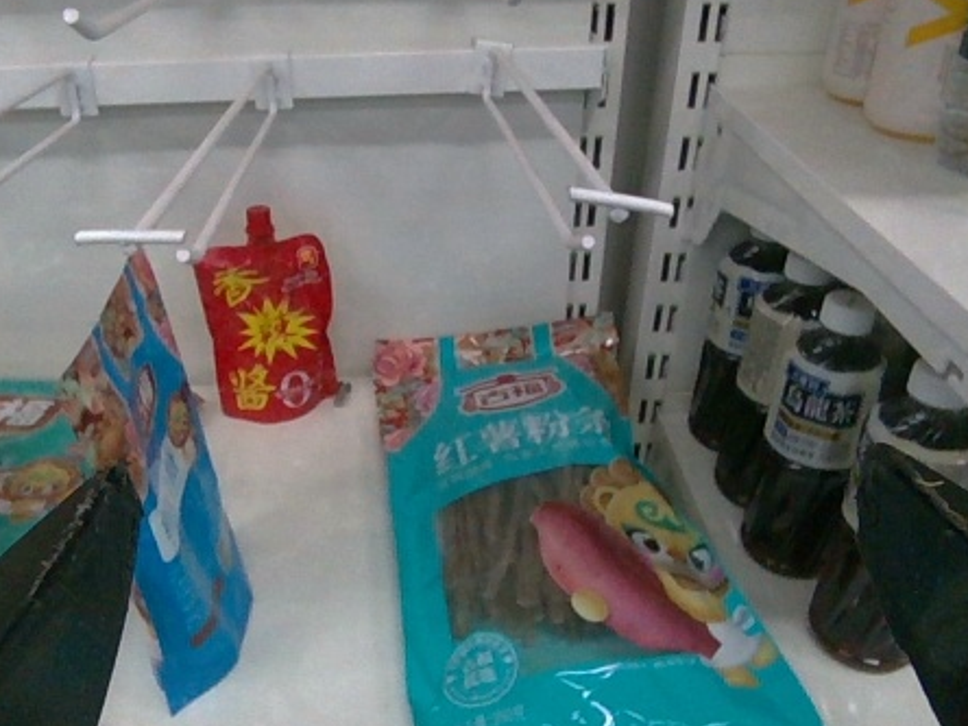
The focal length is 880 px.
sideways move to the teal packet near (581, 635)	3.2 inches to the right
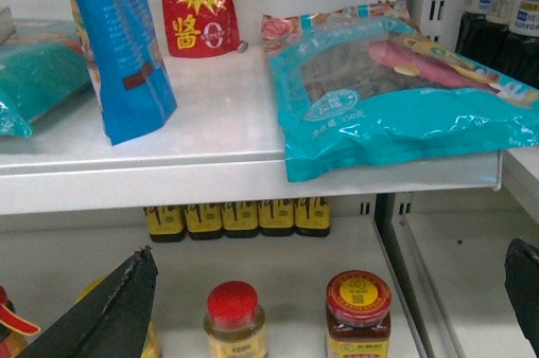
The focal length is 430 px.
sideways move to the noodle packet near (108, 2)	5.1 inches to the left
